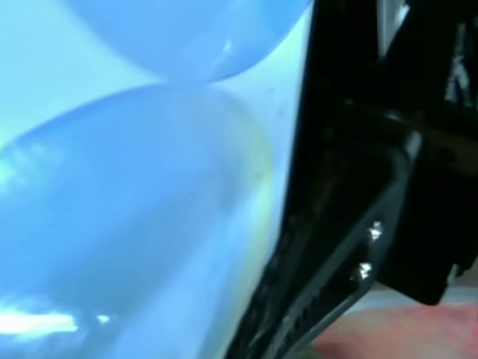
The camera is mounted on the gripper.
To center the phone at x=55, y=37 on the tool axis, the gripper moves 0.014m left and 0.063m up.
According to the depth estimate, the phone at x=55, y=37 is 0.036m from the camera.
